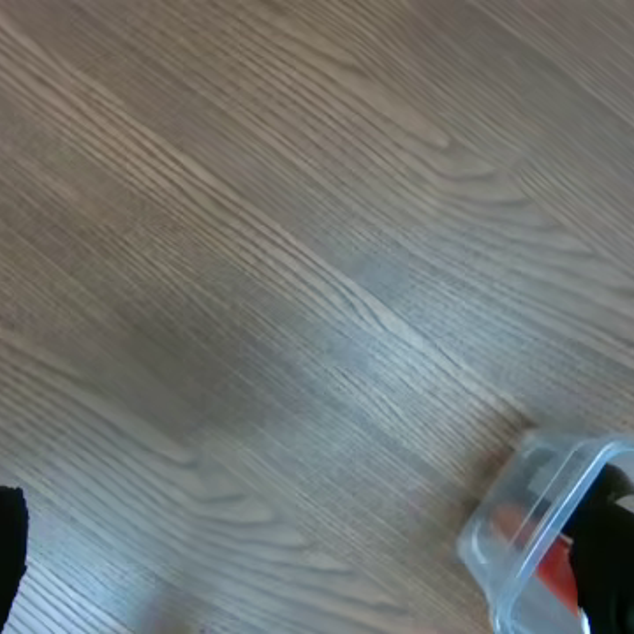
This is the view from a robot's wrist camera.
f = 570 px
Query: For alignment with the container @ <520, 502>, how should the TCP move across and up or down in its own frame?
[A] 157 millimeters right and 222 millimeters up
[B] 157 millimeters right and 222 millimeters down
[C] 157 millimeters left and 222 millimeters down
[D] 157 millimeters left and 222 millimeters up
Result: B
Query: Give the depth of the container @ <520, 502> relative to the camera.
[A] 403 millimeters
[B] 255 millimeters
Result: A
